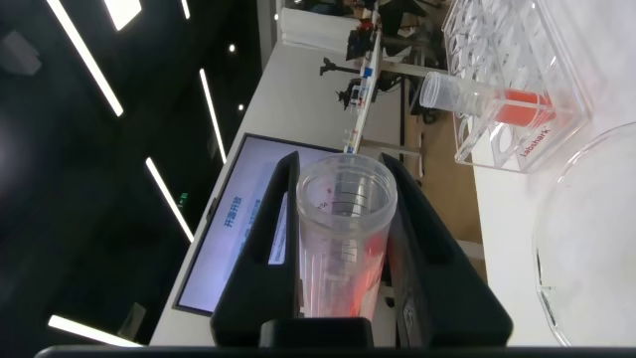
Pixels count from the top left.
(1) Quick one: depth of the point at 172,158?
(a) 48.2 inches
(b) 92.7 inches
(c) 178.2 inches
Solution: c
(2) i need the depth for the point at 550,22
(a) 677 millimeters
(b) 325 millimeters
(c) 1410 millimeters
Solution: b
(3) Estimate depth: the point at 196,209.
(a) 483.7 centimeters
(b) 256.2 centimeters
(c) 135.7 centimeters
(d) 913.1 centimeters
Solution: a
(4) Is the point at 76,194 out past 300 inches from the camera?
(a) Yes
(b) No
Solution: b
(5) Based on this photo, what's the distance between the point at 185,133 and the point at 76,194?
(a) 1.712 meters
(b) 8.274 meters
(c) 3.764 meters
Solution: a
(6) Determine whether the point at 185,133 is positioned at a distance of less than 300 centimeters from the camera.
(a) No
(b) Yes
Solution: a
